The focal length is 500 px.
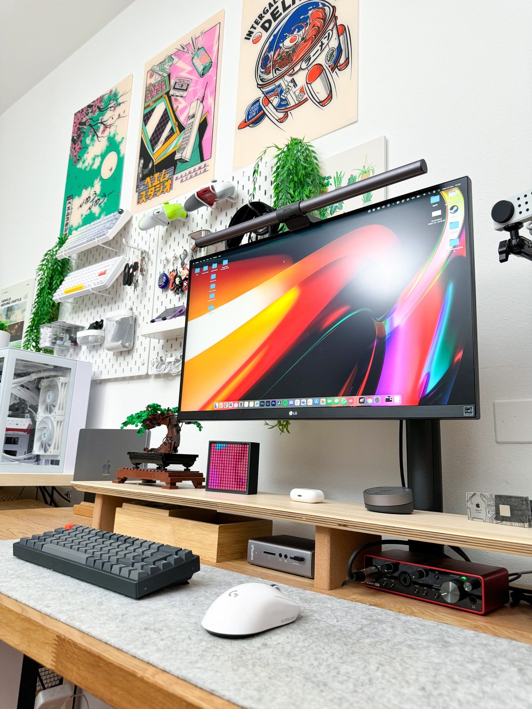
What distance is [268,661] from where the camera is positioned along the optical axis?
48 centimetres

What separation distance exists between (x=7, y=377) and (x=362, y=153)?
147 centimetres

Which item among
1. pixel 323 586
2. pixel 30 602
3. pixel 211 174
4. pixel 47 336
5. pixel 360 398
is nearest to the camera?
pixel 30 602

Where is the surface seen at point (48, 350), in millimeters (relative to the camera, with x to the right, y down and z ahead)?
(-1020, -19, 2332)

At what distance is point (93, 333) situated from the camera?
2.06 meters

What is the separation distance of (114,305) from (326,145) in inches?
43.7

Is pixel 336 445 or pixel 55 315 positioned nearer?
pixel 336 445

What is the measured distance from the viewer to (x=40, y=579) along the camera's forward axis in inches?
29.5

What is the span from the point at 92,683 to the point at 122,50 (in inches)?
107

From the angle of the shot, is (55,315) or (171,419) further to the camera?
(55,315)

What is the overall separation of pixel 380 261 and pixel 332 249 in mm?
136

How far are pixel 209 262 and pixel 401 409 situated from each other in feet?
2.29

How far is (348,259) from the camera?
1.05 m

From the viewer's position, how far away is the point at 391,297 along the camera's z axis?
955 mm

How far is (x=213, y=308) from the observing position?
1.31 meters

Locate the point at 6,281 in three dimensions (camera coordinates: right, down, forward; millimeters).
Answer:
(-1527, -430, 2928)

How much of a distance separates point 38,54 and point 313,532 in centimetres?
306

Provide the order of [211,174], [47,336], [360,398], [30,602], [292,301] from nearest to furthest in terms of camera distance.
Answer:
[30,602] → [360,398] → [292,301] → [211,174] → [47,336]

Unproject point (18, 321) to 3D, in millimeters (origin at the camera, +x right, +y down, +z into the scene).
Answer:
(-1332, -176, 2678)

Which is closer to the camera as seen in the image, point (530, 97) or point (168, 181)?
point (530, 97)

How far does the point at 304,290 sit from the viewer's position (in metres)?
1.11

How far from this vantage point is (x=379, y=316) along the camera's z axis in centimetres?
96

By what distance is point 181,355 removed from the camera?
1.62 metres
